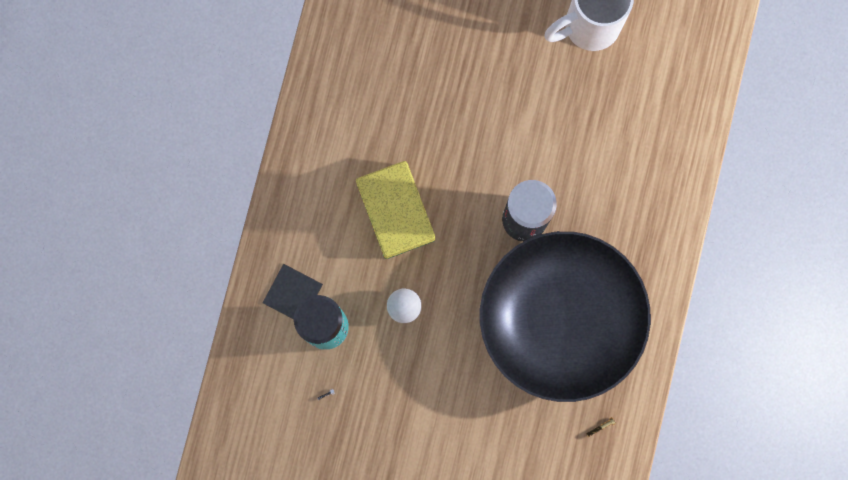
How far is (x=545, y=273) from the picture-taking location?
1759mm

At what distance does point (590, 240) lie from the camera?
5.656 ft

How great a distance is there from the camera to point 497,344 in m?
1.729

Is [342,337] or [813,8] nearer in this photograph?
[342,337]

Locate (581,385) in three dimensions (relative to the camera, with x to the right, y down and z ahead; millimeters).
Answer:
(180, 166, 1725)

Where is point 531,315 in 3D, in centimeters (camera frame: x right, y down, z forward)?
(12.5, 8.8, 175.6)

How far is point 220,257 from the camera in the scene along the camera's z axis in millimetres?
2660

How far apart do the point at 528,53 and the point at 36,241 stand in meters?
1.206

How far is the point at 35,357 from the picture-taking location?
2639 mm

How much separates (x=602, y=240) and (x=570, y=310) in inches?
3.78

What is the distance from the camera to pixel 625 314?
1.742 meters

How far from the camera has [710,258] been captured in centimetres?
265.9

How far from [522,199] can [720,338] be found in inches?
43.44

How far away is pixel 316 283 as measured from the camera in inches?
69.39

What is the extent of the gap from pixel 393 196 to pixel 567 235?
0.206 m

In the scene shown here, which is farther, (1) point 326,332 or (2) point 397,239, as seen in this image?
(2) point 397,239
